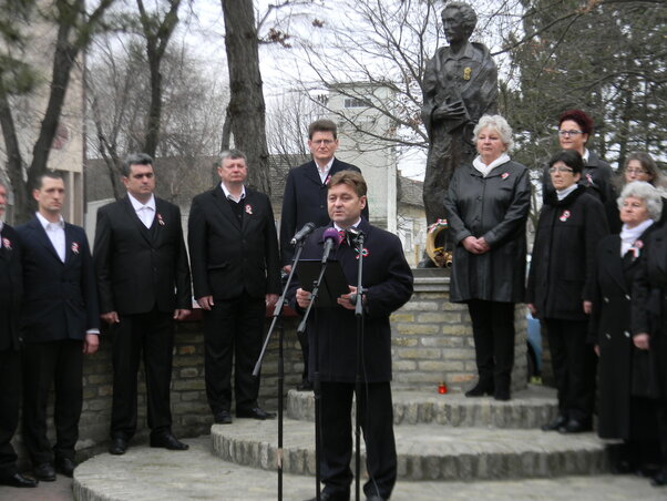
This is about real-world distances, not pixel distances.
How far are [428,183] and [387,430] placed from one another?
3.59 metres

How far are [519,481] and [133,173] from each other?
371cm

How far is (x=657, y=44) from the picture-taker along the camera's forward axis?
47.4ft

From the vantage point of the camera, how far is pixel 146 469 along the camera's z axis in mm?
7105

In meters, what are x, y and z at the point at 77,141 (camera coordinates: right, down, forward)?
(-6.76, -2.88, 26.12)

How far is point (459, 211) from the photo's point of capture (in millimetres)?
7840

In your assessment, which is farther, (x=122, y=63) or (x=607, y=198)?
(x=122, y=63)

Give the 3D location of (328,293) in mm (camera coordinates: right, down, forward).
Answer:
(-26, 226, 5238)

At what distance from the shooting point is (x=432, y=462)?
6.54m

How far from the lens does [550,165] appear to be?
7465 mm

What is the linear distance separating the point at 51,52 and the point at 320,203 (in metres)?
6.54

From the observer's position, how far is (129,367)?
25.4 feet

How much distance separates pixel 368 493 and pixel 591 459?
2.03 meters

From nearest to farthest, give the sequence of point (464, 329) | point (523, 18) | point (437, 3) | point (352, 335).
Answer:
1. point (352, 335)
2. point (464, 329)
3. point (523, 18)
4. point (437, 3)

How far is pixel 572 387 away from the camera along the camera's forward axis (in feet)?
23.9

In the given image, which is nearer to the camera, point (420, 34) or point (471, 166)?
point (471, 166)

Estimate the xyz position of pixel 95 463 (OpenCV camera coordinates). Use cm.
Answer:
(-174, 156, 727)

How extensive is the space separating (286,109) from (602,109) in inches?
666

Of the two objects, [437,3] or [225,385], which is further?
[437,3]

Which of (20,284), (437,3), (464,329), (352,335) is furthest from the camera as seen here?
(437,3)

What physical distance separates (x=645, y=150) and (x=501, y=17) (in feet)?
10.0

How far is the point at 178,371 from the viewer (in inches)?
350

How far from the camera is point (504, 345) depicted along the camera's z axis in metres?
7.56
